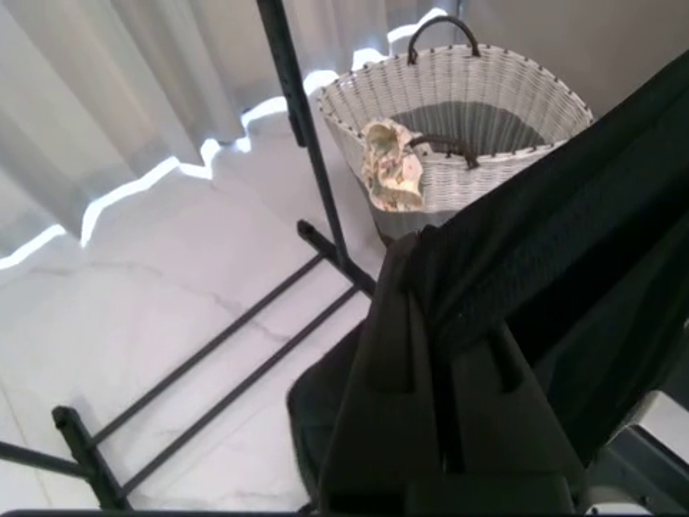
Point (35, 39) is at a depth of 44.7 inches.
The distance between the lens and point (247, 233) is 53.1 inches.
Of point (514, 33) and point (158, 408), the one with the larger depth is point (514, 33).
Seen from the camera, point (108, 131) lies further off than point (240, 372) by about 10.7 inches.
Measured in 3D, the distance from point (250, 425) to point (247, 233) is 21.4 inches.
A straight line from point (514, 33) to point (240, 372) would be 53.0 inches long.
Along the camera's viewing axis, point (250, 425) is 40.6 inches out.
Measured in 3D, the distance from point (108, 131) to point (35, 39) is 11.3 inches.
